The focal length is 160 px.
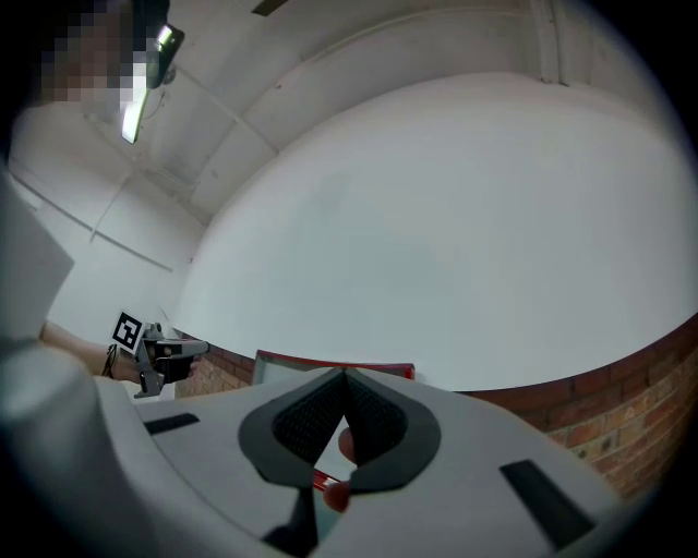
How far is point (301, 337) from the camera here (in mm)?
338

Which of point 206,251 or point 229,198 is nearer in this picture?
point 206,251

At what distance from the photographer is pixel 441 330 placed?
0.709 ft

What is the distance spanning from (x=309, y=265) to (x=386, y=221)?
0.696 ft

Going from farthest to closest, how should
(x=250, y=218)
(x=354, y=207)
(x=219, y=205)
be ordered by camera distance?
(x=219, y=205) → (x=250, y=218) → (x=354, y=207)

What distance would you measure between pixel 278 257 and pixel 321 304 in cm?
25.8

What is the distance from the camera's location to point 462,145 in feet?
0.988

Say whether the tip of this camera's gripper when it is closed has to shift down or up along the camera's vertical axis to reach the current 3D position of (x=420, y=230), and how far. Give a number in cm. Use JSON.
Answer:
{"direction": "up", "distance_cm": 14.7}

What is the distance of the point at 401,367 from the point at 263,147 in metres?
1.988

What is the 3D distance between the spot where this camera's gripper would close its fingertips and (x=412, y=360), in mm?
166

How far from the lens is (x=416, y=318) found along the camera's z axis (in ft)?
0.788

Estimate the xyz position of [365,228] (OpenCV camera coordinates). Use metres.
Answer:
(0.038, -0.116, 0.355)

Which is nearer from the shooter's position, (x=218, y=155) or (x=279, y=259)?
(x=279, y=259)

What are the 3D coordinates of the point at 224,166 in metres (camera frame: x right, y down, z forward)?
(-1.411, -1.296, 1.373)

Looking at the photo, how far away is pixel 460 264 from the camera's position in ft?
0.761

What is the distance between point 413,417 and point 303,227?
51.3cm

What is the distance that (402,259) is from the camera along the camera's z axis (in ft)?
0.936

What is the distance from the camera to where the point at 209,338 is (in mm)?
598

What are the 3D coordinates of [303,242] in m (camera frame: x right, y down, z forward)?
(-0.129, -0.109, 0.454)

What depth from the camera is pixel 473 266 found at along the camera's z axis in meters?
0.220

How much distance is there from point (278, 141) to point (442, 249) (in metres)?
1.771

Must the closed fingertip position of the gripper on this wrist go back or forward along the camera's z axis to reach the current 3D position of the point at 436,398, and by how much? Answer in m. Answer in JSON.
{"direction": "back", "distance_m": 0.045}

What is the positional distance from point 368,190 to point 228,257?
0.828 m

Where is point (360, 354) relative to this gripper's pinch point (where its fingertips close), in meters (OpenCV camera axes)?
(0.026, 0.072, 0.156)

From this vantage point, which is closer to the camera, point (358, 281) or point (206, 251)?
point (358, 281)

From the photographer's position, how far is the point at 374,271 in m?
0.305

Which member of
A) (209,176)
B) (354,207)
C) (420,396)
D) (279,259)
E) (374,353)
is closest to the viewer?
(420,396)
